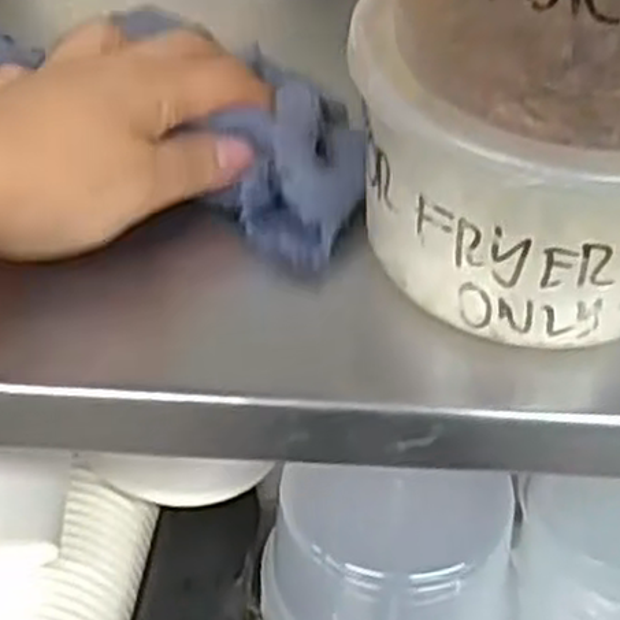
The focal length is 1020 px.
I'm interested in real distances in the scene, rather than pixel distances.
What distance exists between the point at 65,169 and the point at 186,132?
6.5 centimetres

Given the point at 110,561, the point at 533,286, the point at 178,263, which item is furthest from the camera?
the point at 110,561

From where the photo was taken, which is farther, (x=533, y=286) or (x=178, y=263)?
(x=178, y=263)

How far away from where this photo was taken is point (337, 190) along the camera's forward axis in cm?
39.2

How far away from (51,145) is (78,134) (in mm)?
11

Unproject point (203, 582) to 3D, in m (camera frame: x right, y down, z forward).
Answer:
(-0.059, 0.153, 0.577)

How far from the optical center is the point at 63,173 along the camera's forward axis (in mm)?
330

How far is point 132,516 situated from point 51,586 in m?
0.078

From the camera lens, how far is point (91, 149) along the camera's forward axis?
0.336 m

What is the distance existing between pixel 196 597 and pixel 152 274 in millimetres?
234

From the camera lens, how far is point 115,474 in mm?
605

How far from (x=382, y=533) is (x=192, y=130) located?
0.858 ft

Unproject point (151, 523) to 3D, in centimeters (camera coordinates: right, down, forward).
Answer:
(-9.5, 12.9, 62.0)

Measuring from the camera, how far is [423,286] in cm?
35.9

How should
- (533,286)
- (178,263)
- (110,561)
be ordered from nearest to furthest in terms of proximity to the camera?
(533,286) → (178,263) → (110,561)

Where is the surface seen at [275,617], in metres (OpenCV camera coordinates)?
(-0.019, 0.177, 0.586)

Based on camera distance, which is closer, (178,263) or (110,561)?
(178,263)

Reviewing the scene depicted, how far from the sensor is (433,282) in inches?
13.85

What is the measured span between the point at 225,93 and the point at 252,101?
1.1 cm

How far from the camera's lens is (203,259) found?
16.46 inches

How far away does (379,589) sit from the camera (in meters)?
0.550

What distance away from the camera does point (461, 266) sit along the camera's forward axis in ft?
1.104
